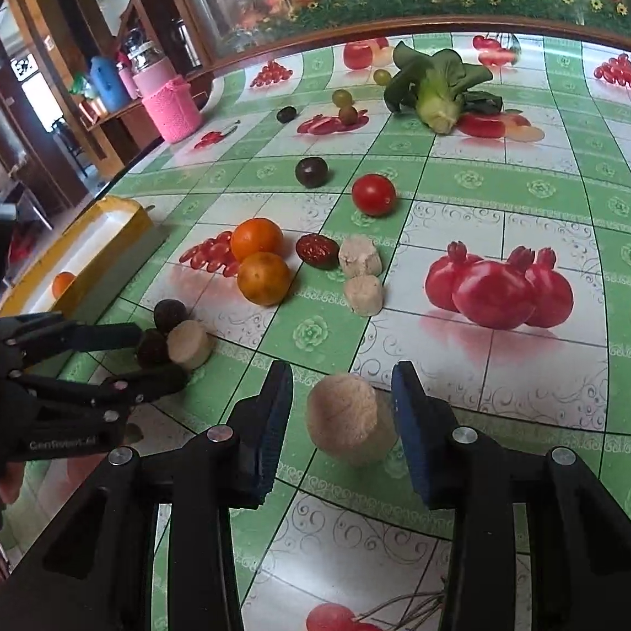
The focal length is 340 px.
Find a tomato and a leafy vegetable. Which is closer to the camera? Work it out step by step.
Tomato: pixel (372, 192), depth ≈ 22.0 cm
Leafy vegetable: pixel (427, 85), depth ≈ 28.3 cm
Depths: 22.0 < 28.3
Answer: tomato
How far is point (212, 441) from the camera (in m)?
0.073
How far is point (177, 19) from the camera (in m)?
1.102
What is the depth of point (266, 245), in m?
0.211
